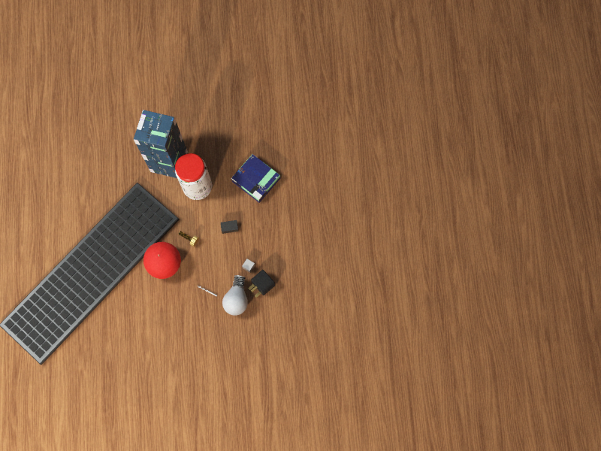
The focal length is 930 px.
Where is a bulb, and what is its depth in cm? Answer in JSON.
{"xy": [236, 298], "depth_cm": 198.6}
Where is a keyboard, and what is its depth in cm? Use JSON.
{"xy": [88, 273], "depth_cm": 204.5}
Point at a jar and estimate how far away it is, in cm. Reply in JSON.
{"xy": [193, 176], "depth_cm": 197.7}
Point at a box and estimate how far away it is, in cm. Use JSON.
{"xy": [159, 142], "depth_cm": 192.3}
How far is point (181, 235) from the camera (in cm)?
206.9
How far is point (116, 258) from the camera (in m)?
2.06
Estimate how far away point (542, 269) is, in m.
2.04
